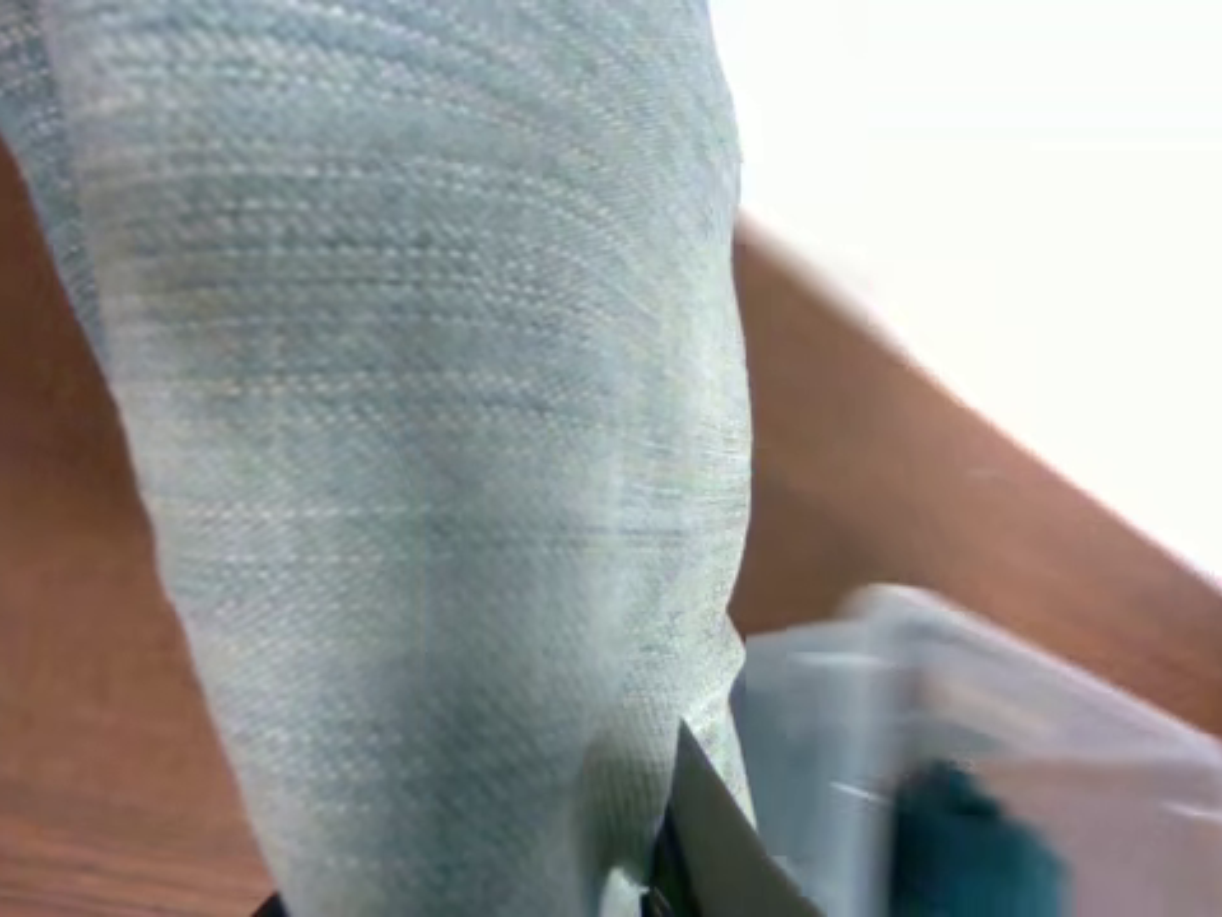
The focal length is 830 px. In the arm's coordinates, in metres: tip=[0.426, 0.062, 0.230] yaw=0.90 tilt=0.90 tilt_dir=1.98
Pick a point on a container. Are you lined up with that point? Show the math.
Container: pixel (1157, 778)
Spot straight below the gripper: (193, 731)
Offset right in the picture ≈ 0.431 m
Offset up in the picture ≈ -0.020 m
Picture right, in the arm's axes = (cos(yaw), sin(yaw)) = (cos(0.90), sin(0.90)) = (0.622, 0.783)
Picture up, in the arm's axes = (-sin(yaw), cos(yaw)) = (-0.783, 0.622)
Move = offset right × picture right + offset up × picture up = 0.431 × (0.622, 0.783) + (-0.020) × (-0.783, 0.622) = (0.284, 0.325) m
Goal = tip + move = (0.426, 0.062) + (0.284, 0.325) = (0.710, 0.387) m
Distance to move = √(0.284² + 0.325²) = 0.432 m
Lined up (within 0.02 m)? 0.432 ≥ 0.02, so no
